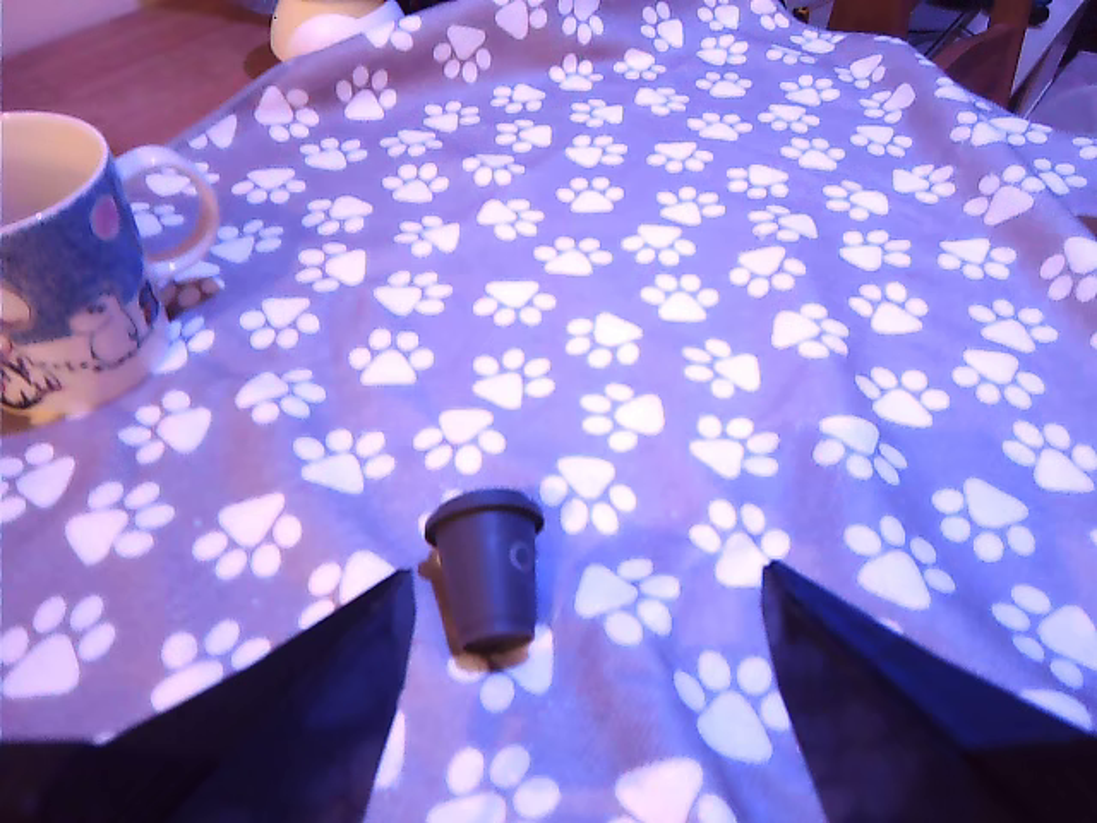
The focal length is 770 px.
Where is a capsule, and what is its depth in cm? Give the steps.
Pixel: (484, 568)
Opposite edges: (484, 489), (484, 654)
Apparent size = 654 − 489 = 165 px
Actual size ≈ 4.6 cm
Distance from the camera = focal length × actual size / apparent size = 770 × 4.6 / 165 = 21.5 cm
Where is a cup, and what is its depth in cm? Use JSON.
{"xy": [72, 264], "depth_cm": 25.3}
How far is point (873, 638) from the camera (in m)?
0.10
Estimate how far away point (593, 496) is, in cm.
26.2
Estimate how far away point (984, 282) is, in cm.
34.2
